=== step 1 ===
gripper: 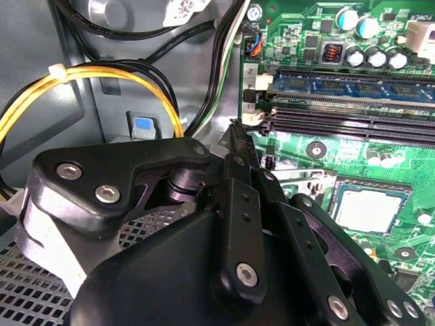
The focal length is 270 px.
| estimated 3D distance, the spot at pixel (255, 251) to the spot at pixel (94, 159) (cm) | 5.4 |
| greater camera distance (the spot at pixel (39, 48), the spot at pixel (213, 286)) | spot at pixel (39, 48) |
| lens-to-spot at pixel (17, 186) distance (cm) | 15.0 |
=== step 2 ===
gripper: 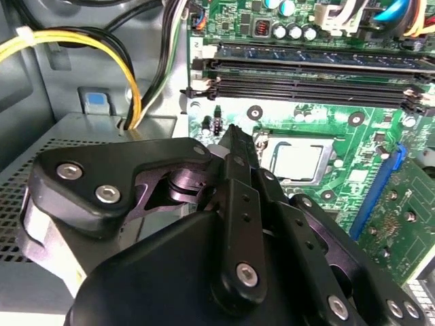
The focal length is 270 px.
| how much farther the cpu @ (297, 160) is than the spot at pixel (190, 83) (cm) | 3.4 |
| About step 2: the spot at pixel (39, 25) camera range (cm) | 17.5 |
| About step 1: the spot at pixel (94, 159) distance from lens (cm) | 8.1 |
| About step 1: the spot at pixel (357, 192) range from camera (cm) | 16.7 |
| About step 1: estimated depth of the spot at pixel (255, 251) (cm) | 7.2 |
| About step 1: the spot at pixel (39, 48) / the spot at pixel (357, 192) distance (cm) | 20.4 |
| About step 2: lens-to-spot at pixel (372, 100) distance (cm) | 18.5 |
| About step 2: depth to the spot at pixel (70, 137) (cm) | 17.9 |
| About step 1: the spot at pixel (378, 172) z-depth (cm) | 16.2 |
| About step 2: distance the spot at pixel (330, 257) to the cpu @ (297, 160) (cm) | 11.7 |
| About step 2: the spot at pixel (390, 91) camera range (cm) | 18.1 |
